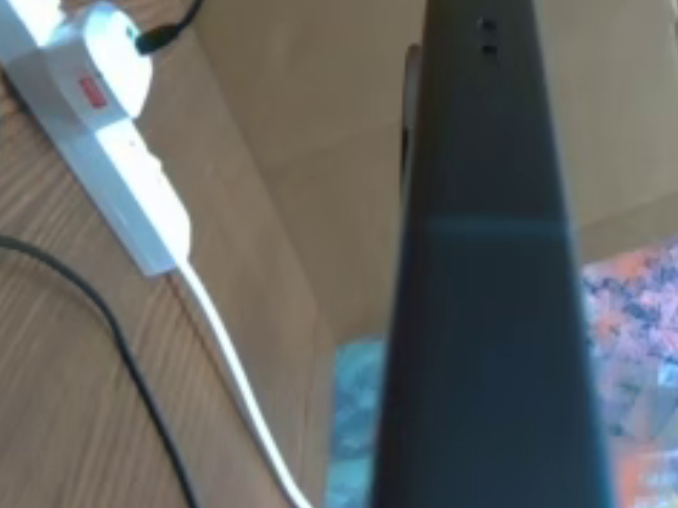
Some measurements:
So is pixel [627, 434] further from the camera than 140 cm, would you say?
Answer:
No
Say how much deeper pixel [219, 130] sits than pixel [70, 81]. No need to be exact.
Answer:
Approx. 37 cm
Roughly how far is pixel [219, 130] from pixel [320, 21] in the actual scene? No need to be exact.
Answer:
Approx. 14 cm
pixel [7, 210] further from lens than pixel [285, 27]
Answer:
No
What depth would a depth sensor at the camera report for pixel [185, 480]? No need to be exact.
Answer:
Approx. 52 cm
